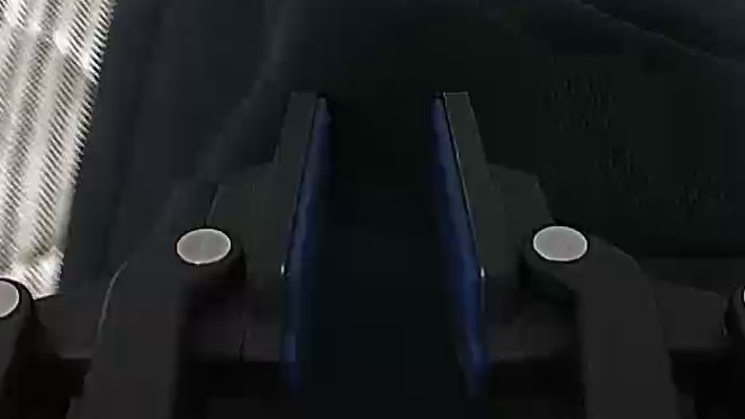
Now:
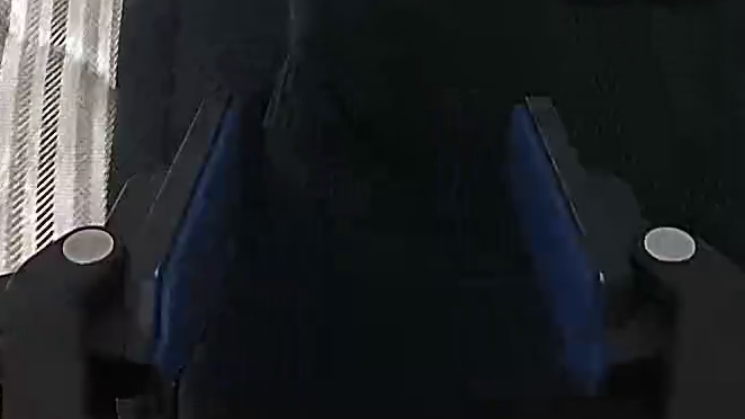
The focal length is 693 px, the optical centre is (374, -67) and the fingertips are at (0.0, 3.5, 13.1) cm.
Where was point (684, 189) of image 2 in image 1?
[638, 237]
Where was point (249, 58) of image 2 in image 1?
[219, 76]
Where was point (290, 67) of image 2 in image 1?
[263, 84]
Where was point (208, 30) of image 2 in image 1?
[186, 45]
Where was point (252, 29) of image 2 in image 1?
[227, 47]
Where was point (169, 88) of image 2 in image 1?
[141, 91]
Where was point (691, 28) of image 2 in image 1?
[654, 90]
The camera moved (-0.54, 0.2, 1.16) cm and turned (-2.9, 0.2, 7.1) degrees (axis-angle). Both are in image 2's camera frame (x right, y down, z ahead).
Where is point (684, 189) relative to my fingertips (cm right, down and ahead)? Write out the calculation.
Match in image 1: (638, 237)
Lens distortion: too large to triangulate
Estimated depth ≈ 14.1 cm
Right of the camera ≈ 7.2 cm
Down from the camera ≈ 5.9 cm
From the fingertips = (right, down, depth) - fingertips = (7.2, 5.9, 14.1) - (0.0, 3.5, 13.1) = (7.2, 2.4, 1.0) cm
Between the fingers? no
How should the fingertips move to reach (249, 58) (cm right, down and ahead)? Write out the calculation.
Match in image 1: (219, 76)
Lens distortion: too large to triangulate
Estimated depth ≈ 14.0 cm
Right of the camera = (x - centre x) · depth / focal length = (249 - 374) · 14.0 / 693 = -2.5 cm
Down from the camera = (y - centre y) · depth / focal length = (58 - (-67)) · 14.0 / 693 = 2.5 cm
From the fingertips = (right, down, depth) - fingertips = (-2.5, 2.5, 14.0) - (0.0, 3.5, 13.1) = (-2.5, -1.0, 0.9) cm
Between the fingers? maybe
